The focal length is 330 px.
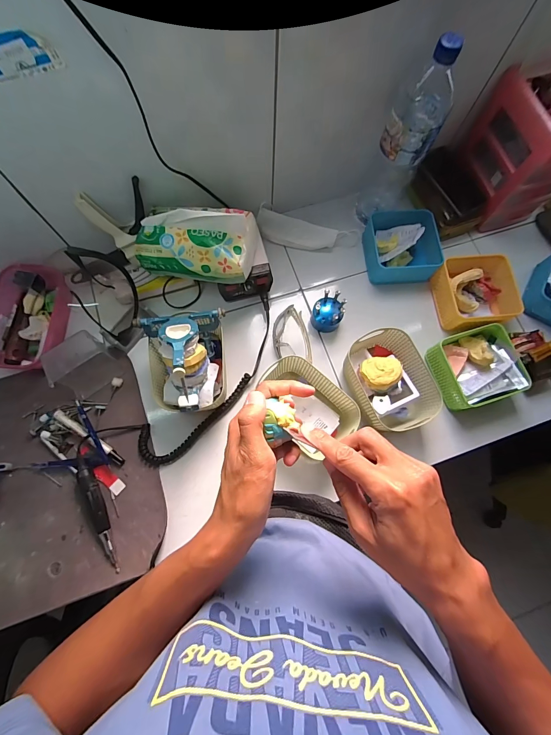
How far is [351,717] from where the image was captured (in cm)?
19.3

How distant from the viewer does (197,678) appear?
0.656 ft

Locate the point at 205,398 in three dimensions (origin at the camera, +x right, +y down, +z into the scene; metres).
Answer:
(-0.118, 0.051, 0.546)

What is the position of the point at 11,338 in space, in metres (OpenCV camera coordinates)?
(-0.472, -0.052, 0.583)

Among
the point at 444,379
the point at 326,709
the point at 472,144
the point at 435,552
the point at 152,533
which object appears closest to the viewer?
the point at 326,709

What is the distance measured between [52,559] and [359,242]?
0.813m

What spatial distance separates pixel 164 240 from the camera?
1.760 ft

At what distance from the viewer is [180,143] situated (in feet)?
2.092

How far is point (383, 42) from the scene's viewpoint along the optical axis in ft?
1.812

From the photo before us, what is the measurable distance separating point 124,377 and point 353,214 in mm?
584

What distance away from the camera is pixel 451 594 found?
236mm

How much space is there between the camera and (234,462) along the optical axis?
0.841 ft

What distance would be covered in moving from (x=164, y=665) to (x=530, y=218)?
3.245 ft

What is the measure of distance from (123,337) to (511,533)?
146.8 centimetres

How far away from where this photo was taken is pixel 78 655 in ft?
0.843

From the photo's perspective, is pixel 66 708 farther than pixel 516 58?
No

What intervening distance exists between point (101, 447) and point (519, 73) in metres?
0.967

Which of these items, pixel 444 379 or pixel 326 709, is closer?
pixel 326 709

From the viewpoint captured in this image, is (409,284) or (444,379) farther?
(409,284)

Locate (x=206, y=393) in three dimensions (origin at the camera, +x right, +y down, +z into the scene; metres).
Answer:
(-0.116, 0.043, 0.546)

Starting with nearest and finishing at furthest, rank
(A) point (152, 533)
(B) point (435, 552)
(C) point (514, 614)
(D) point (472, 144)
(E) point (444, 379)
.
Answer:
(B) point (435, 552)
(A) point (152, 533)
(E) point (444, 379)
(D) point (472, 144)
(C) point (514, 614)

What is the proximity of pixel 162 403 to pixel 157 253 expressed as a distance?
0.821 feet

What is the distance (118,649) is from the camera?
0.817 ft
